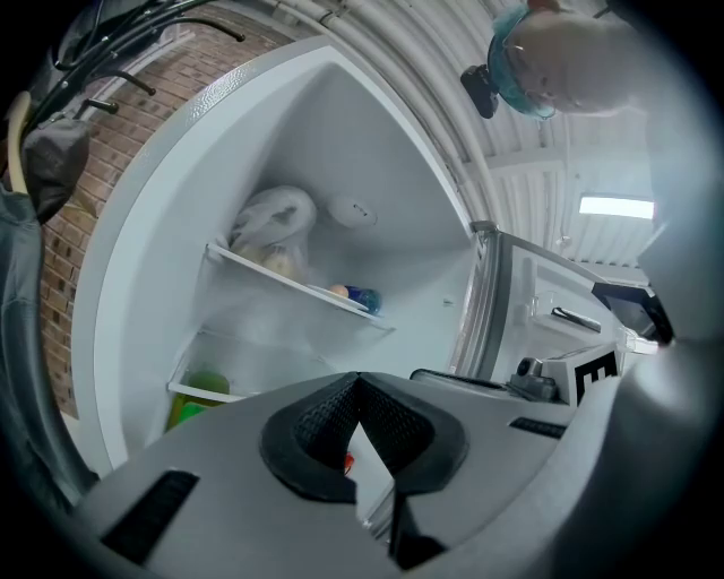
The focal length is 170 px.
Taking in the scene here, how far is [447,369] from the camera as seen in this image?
0.976ft

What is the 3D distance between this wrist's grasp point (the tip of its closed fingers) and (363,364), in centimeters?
38.0

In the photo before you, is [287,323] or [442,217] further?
[287,323]

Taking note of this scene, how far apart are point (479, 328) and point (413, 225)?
0.822 feet

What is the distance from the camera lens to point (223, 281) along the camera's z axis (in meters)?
0.386

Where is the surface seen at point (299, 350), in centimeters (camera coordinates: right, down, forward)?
(-21.5, 21.0, 55.1)

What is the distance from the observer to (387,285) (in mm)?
486

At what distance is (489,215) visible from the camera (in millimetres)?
1531

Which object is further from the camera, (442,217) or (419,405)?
(442,217)

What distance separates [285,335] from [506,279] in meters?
0.607

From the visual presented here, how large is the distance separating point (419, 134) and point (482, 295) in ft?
1.006

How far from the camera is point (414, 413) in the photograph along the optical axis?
62mm

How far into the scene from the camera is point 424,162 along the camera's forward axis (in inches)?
8.08

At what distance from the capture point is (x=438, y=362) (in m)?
0.323

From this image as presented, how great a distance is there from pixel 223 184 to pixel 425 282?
0.417 m

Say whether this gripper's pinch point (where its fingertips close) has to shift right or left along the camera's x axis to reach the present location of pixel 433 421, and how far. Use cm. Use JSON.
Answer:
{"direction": "right", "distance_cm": 2.1}

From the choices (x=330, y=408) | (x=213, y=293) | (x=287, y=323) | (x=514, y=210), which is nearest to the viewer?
(x=330, y=408)

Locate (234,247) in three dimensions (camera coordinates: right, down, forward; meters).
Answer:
(-0.284, -0.094, 0.326)

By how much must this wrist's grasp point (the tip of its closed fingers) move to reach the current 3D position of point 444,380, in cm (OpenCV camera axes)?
(6.5, 2.8, 2.3)

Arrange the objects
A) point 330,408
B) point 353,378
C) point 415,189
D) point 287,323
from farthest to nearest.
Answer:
point 287,323 → point 415,189 → point 353,378 → point 330,408

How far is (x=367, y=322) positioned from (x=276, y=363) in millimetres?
328

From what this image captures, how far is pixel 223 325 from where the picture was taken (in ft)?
1.294

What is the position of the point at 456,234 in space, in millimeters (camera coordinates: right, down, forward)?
(203, -117, 329)

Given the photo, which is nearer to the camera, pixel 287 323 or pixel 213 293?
pixel 213 293

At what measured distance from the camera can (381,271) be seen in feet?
1.681

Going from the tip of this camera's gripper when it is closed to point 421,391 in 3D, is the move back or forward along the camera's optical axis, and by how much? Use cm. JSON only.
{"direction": "back", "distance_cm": 3.2}

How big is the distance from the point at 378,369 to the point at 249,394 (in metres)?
0.414
